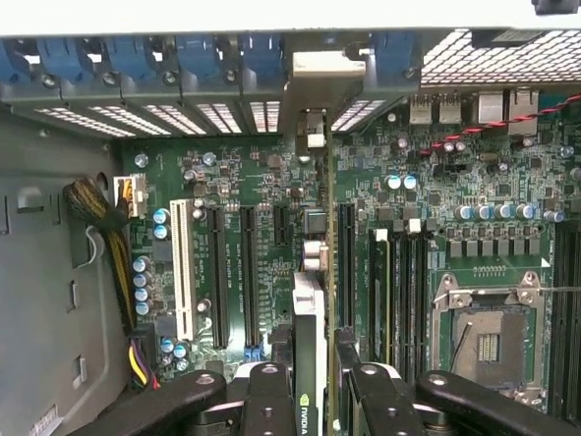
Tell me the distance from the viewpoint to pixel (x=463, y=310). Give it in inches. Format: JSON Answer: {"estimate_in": 10.0}
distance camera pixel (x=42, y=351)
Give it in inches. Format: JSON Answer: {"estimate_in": 6.5}
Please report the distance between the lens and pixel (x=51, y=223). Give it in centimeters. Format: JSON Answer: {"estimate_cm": 17.4}
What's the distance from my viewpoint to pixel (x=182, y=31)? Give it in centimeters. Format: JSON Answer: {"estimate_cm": 9.2}
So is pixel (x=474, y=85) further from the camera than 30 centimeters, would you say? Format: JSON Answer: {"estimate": false}
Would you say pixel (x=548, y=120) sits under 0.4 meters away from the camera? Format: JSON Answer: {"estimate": true}
